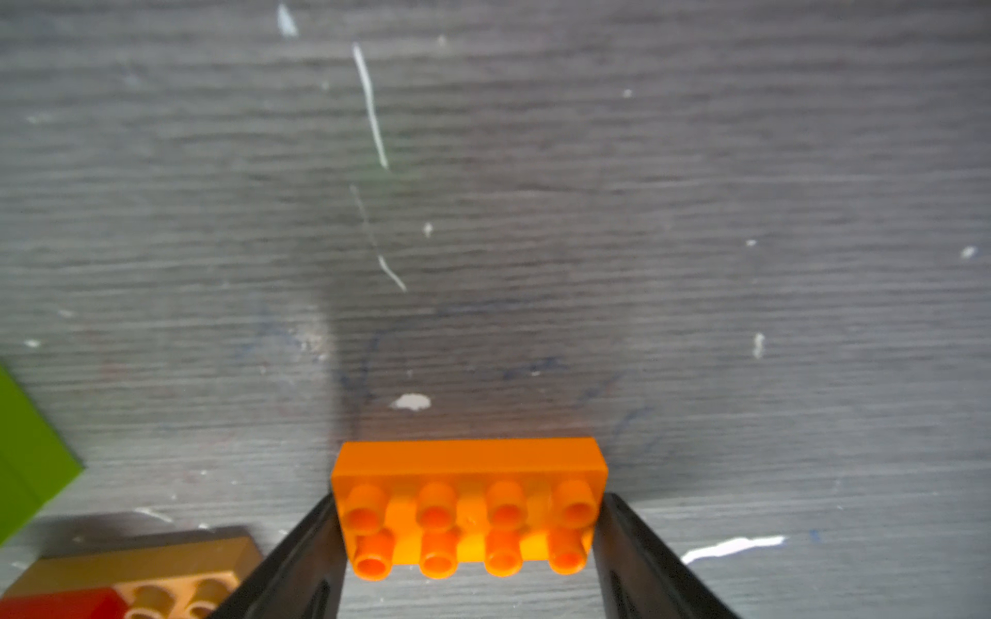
how do i move the hand so it points straight at the glossy orange brick at 466,460, left/right and up/down
1) left by 0.4 centimeters, down by 2.3 centimeters
2) left by 0.4 centimeters, up by 2.3 centimeters
2
Let me know the depth of the glossy orange brick at 466,460.
1) 8.1 centimeters
2) 17.5 centimeters
1
